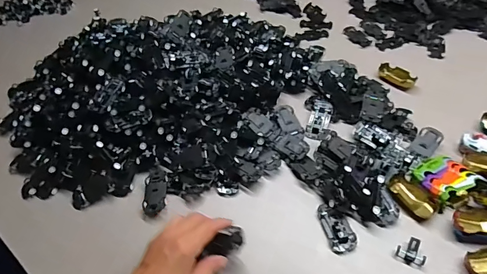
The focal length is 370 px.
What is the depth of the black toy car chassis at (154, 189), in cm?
51.0
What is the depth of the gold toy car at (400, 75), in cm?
62.1
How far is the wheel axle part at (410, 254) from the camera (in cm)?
42.1
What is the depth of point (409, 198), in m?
0.457
